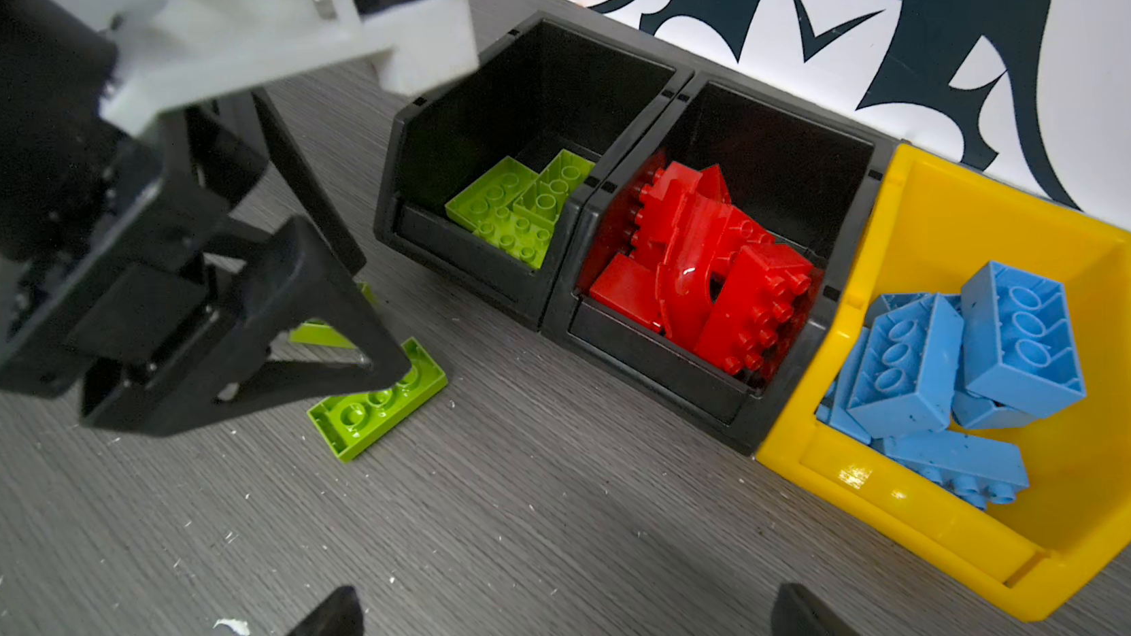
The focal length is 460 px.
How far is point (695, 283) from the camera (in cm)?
22.8
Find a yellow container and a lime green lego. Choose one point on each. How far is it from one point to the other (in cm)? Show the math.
Yellow container: at (1025, 553), depth ≈ 17.6 cm
Lime green lego: at (358, 417), depth ≈ 23.8 cm
Gap in the image plane ≈ 29.0 cm
Depth gap = 23.8 − 17.6 = 6.2 cm
Straight-line distance = √(gap in the image plane² + depth gap²) = √(29.0² + 6.2²) = 29.7 cm
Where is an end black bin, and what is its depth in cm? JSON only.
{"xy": [558, 91], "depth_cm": 34.4}
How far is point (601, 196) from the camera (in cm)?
21.8
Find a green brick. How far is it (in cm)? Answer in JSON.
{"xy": [490, 196], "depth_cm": 30.5}
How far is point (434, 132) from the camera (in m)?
0.272
